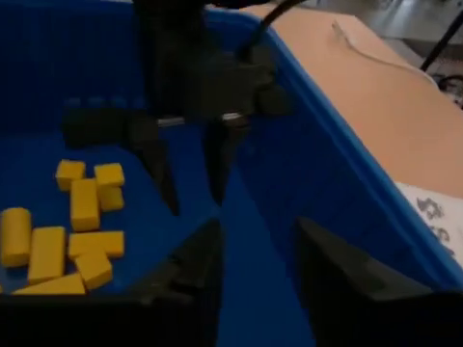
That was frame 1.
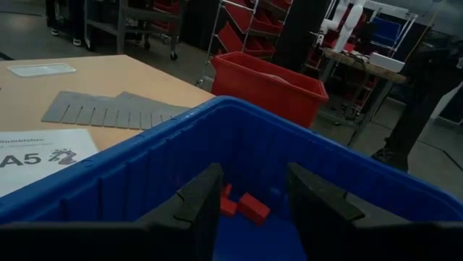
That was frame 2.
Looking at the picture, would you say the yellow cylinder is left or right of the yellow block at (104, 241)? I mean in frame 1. left
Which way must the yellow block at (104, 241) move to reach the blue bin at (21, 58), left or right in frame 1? left
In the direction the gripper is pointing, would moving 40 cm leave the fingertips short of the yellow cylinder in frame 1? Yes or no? No
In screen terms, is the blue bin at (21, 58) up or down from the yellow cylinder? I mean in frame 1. up
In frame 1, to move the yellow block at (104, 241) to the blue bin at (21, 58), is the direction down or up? up
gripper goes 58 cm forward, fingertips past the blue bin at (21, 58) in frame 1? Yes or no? Yes
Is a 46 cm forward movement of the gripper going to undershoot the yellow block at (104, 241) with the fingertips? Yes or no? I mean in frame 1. No
